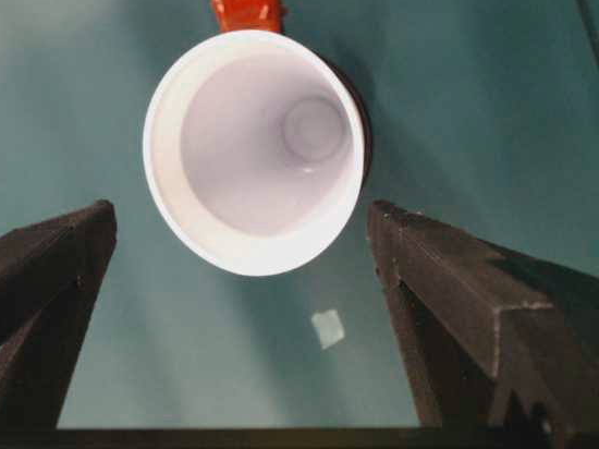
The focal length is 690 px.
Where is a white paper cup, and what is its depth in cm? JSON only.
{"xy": [254, 132], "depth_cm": 29.3}
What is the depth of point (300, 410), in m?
0.34
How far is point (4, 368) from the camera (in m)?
0.09
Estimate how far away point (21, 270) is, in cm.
8.1
